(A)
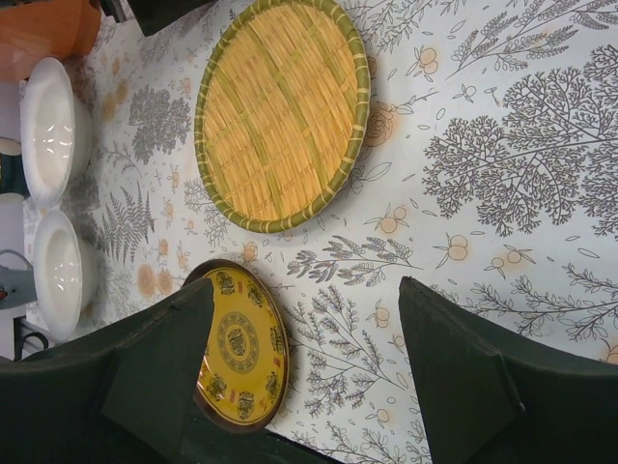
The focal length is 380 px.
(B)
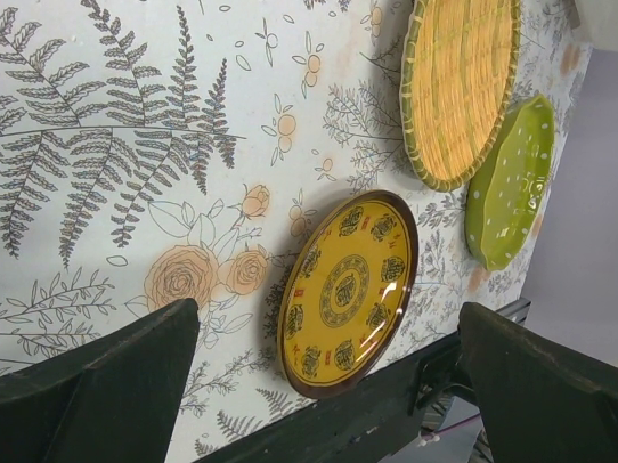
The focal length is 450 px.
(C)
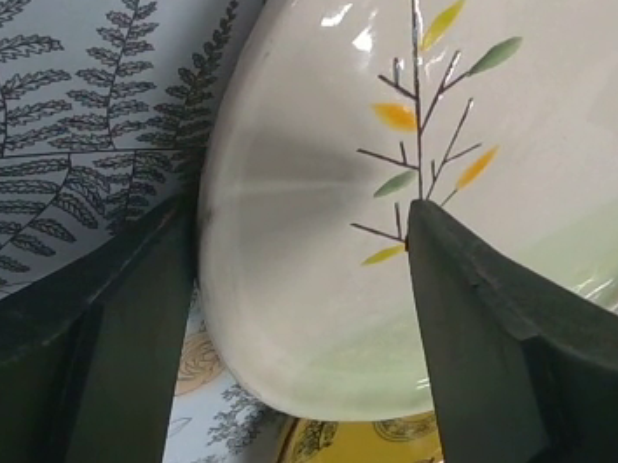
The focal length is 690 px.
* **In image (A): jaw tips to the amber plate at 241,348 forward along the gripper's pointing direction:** 5.9 centimeters
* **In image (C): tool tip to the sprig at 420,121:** 3.4 centimeters
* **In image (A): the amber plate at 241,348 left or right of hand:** left
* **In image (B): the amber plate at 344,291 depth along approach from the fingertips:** 10.4 centimeters
